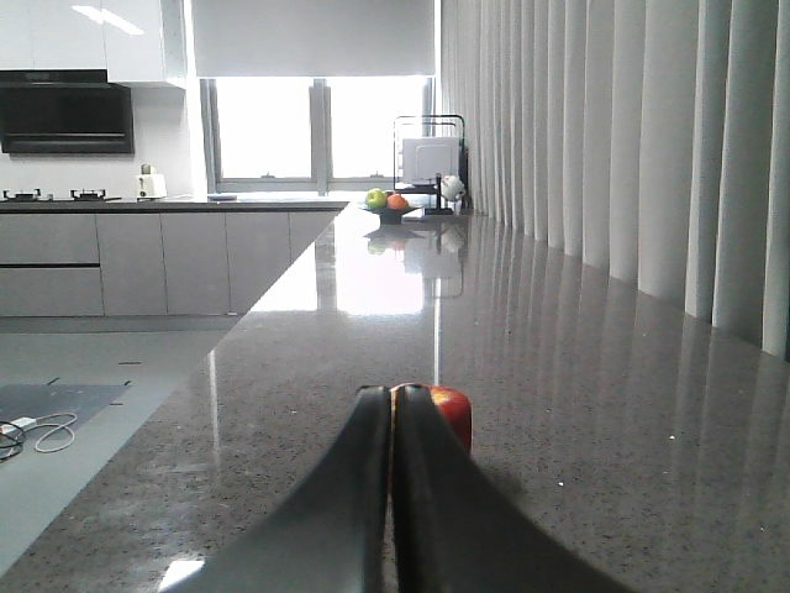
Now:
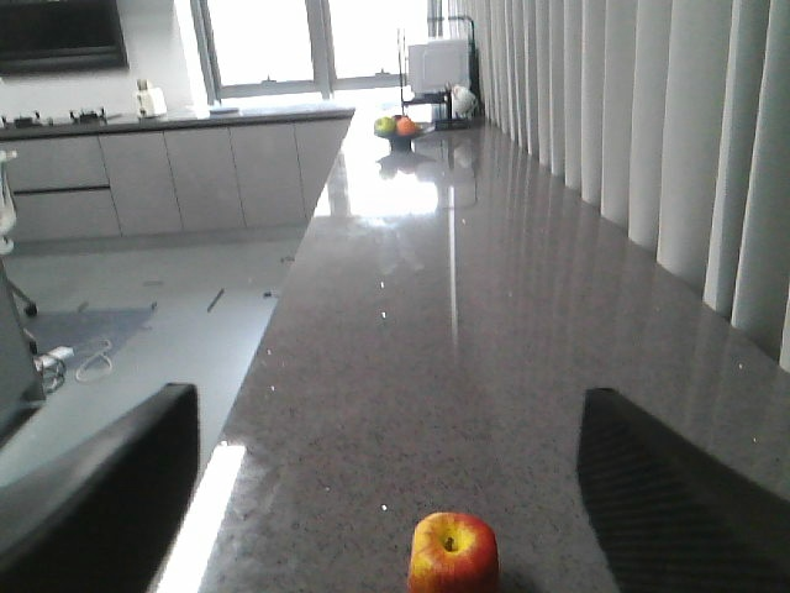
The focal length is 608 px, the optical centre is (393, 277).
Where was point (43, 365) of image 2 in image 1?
[3, 433]
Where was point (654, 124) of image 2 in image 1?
[631, 160]
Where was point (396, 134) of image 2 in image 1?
[387, 207]
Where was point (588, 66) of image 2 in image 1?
[569, 125]
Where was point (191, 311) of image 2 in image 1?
[167, 386]
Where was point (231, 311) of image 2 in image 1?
hidden
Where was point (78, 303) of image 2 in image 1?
[49, 377]
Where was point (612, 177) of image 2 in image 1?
[593, 223]
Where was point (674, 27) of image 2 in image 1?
[646, 62]
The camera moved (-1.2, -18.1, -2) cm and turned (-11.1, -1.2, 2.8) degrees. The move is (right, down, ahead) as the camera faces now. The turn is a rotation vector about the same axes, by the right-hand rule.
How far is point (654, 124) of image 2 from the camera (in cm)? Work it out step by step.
Match in image 1: (631, 160)
Lens distortion: small
With the camera's turn undone = (631, 160) rotated by (11.1, 1.2, -2.8) degrees = (652, 17)
Shift in y = 17 − 124 = -107 px
Pixels from centre = 17 − 277 = -260 px
Depth = (focal length × move down − pixels from centre × move ahead) ÷ shift = (608 × (-18.1) − (-260) × (-2)) ÷ (-107) = (-11004.8 − 520) ÷ (-107) = -11524.8 ÷ (-107) = 107.7 cm
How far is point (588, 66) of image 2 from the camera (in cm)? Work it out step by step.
Match in image 1: (569, 125)
Lens distortion: small
With the camera's turn undone = (569, 125) rotated by (11.1, 1.2, -2.8) degrees = (585, -19)
Shift in y = -19 − 66 = -85 px
Pixels from centre = -19 − 277 = -296 px
Depth = (focal length × move down − pixels from centre × move ahead) ÷ shift = (608 × (-18.1) − (-296) × (-2)) ÷ (-85) = (-11004.8 − 592) ÷ (-85) = -11596.8 ÷ (-85) = 136.4 cm
